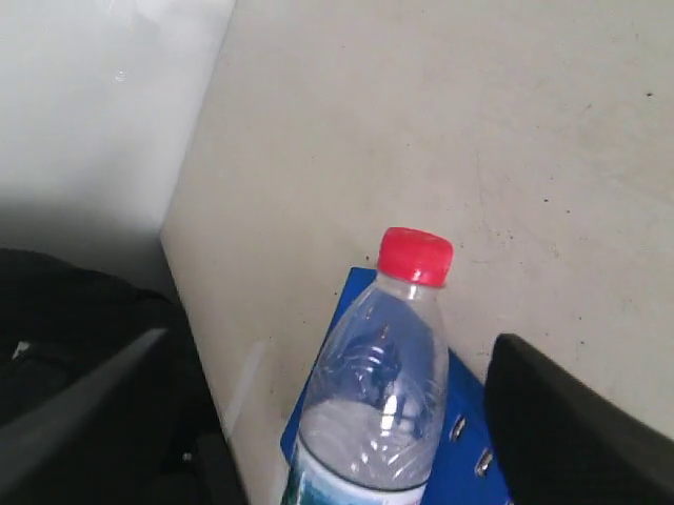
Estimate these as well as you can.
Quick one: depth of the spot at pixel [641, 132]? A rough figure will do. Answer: roughly 22 centimetres
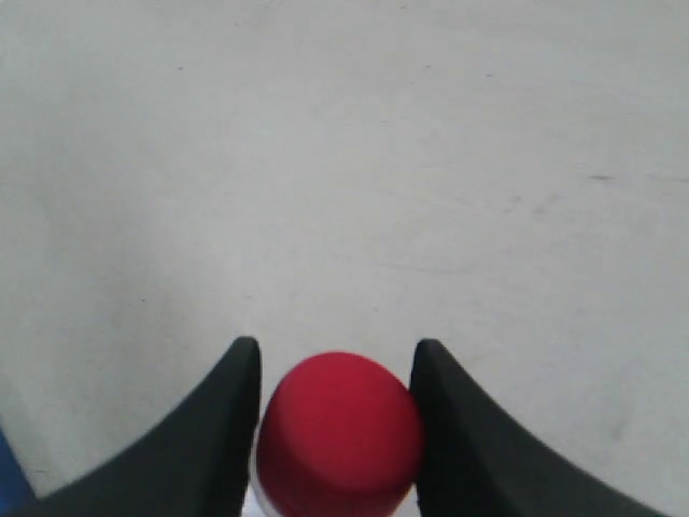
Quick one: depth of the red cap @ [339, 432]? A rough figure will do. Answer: roughly 9 centimetres
